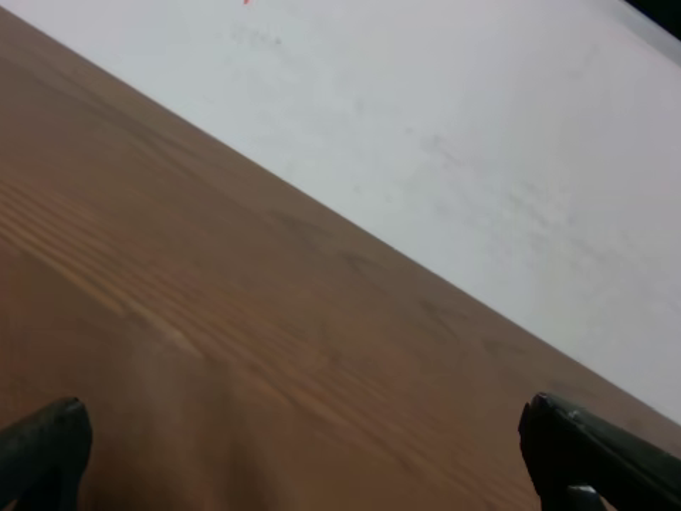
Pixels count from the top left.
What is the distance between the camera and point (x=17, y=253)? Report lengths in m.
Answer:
0.287 m
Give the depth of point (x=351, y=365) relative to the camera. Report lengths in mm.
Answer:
397 mm
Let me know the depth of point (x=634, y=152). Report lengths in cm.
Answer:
56.6 cm
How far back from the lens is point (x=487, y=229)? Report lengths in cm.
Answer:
61.9 cm
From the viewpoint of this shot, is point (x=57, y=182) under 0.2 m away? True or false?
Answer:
false
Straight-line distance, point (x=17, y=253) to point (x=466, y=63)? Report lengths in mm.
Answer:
484 mm
